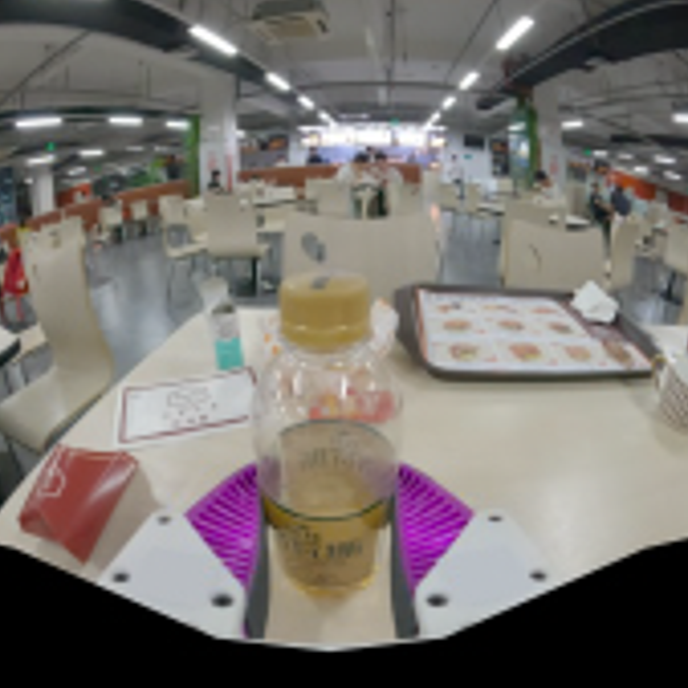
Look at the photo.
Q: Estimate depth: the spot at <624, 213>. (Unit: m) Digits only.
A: 4.2
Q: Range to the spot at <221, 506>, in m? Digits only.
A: 0.1
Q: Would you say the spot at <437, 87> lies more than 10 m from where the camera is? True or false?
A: False
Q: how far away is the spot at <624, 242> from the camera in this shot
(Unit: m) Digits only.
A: 1.4
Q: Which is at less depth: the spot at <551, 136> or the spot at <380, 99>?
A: spot at <551, 136>
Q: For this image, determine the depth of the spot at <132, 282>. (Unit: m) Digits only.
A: 3.5
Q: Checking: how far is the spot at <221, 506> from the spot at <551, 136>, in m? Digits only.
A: 7.5
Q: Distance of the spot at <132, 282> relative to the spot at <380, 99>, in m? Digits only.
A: 6.5
